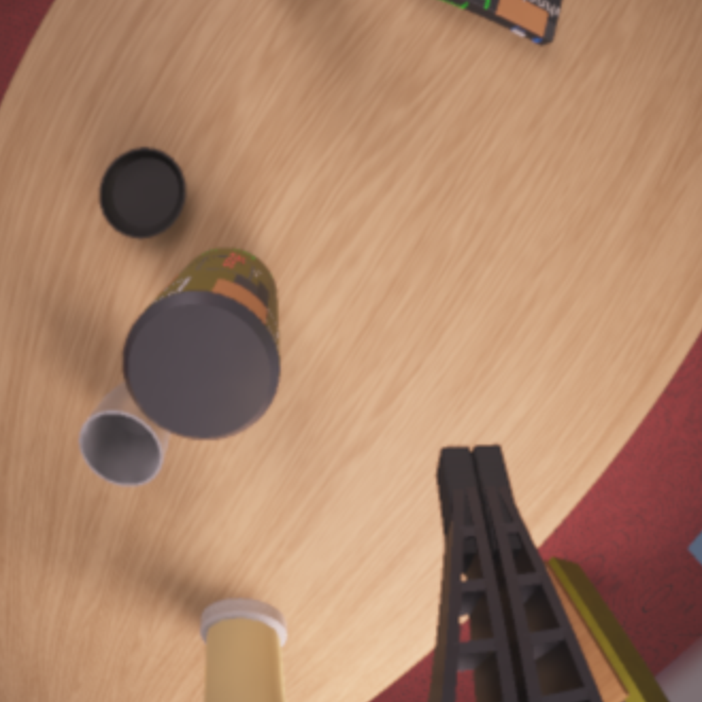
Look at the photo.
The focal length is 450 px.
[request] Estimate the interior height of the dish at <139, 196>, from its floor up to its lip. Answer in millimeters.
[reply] 9
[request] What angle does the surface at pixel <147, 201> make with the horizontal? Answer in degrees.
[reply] 0
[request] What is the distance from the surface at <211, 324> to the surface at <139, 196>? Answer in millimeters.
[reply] 142
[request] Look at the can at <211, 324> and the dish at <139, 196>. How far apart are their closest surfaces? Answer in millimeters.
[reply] 25
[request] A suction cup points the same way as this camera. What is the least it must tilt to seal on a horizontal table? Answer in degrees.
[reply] 23
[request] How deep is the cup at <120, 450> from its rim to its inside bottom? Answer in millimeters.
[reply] 52
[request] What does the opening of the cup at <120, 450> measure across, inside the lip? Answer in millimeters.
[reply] 52
